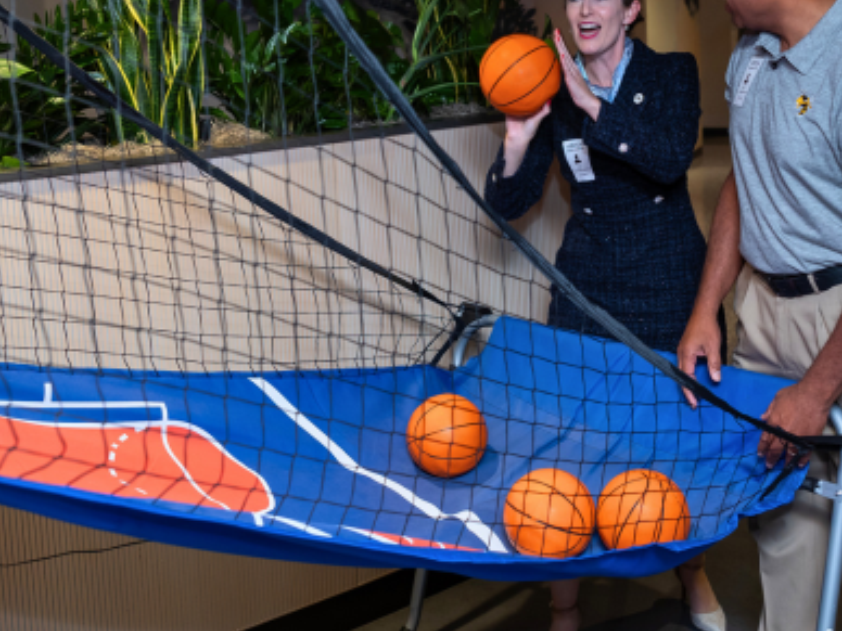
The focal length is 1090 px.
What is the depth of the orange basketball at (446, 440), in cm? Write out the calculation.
Opposite edges: (446, 392), (446, 477)
Real span ≈ 14.9 cm
Apparent span = 477 - 392 = 85 px
Distance from the camera = focal length × real span / apparent span = 1090 × 14.9 / 85 = 191.1 cm
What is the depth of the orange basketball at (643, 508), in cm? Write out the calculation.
Opposite edges: (596, 509), (689, 509)
Real span ≈ 14.3 cm
Apparent span = 689 - 596 = 93 px
Distance from the camera = focal length × real span / apparent span = 1090 × 14.3 / 93 = 167.6 cm
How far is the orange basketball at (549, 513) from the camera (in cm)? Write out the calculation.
Opposite edges: (503, 514), (594, 514)
Real span ≈ 14.1 cm
Apparent span = 594 - 503 = 91 px
Distance from the camera = focal length × real span / apparent span = 1090 × 14.1 / 91 = 168.9 cm
